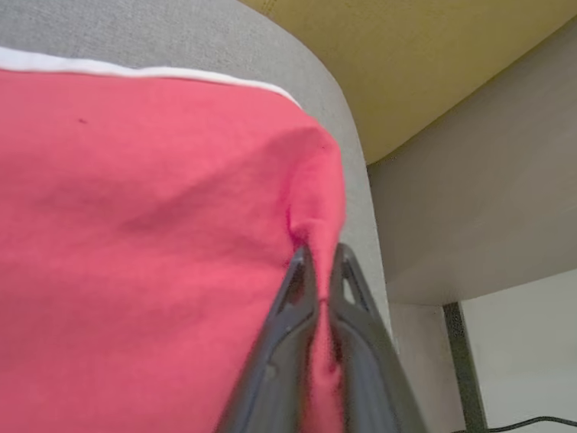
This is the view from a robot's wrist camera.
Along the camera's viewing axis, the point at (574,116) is 385 mm out.
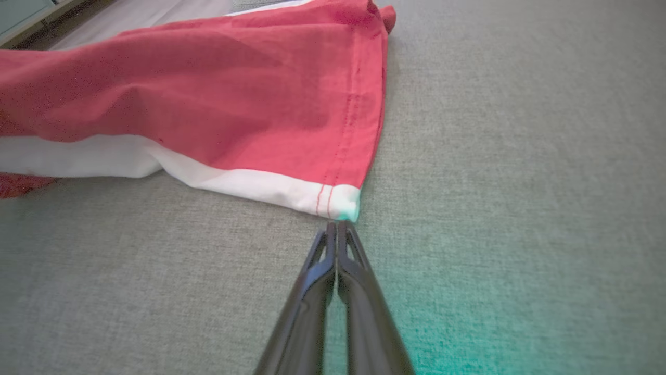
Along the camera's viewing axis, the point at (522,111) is 141 mm out.
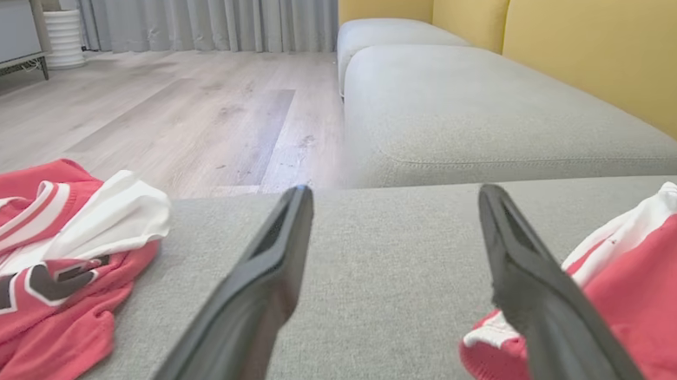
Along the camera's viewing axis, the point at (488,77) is 984 mm out.
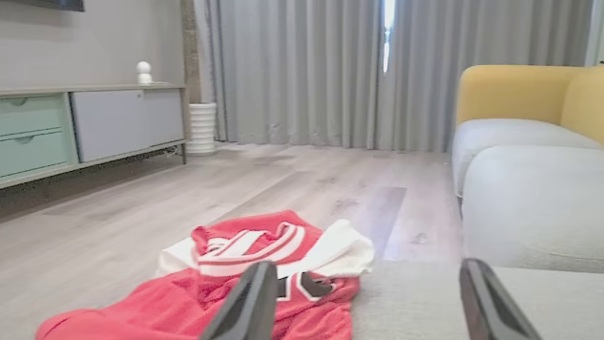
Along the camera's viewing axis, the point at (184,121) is 3200 mm out.
